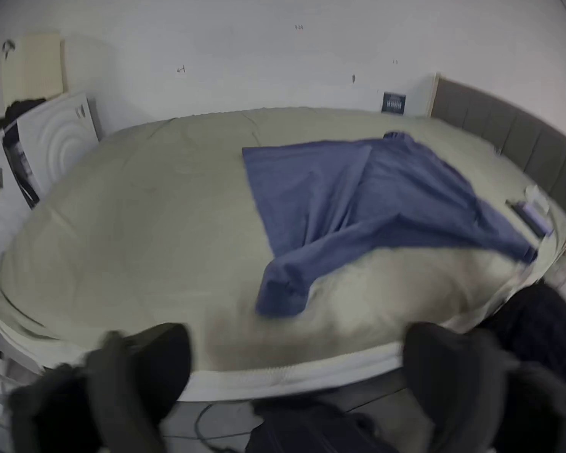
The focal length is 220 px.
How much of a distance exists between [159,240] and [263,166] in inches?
11.17

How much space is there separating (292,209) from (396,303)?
0.23 meters

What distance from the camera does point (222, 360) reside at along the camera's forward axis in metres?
0.21

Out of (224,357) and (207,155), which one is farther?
(207,155)

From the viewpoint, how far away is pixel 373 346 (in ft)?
0.70

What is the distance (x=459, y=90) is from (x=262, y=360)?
151.0cm

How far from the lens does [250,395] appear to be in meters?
0.21

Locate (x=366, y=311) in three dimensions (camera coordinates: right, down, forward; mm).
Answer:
(100, 103, 237)

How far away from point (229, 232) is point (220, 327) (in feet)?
0.50

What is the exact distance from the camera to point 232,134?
0.69m

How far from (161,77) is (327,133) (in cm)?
100.4

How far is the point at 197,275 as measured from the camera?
0.28m

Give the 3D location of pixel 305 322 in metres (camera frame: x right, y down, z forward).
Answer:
(0.025, 0.111, 0.236)

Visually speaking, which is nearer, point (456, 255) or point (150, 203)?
point (456, 255)

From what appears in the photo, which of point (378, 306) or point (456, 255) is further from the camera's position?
point (456, 255)

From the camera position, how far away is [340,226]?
329mm

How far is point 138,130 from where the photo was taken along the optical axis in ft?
2.80

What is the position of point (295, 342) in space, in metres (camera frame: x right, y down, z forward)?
(0.012, 0.132, 0.222)

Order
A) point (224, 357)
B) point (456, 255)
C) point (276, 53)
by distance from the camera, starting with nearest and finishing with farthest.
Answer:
point (224, 357) → point (456, 255) → point (276, 53)

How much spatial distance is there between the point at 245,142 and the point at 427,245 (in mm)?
549

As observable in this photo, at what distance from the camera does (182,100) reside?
1010 mm

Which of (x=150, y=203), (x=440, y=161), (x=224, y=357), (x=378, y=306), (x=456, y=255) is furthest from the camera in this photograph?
(x=440, y=161)

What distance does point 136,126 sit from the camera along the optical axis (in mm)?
951
